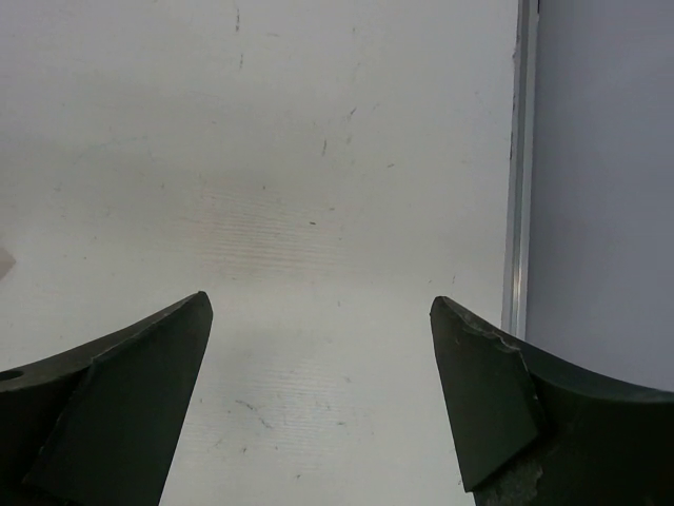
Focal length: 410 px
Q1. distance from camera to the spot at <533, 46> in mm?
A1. 439 millimeters

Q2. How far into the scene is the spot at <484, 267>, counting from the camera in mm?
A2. 392 millimeters

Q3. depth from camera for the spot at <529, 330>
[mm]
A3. 423 millimeters

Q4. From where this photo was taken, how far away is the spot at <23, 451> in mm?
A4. 60 millimeters

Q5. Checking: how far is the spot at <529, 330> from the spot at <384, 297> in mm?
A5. 169 millimeters

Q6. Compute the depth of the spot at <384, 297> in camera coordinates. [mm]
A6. 368 millimeters

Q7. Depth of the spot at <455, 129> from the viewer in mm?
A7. 395 millimeters

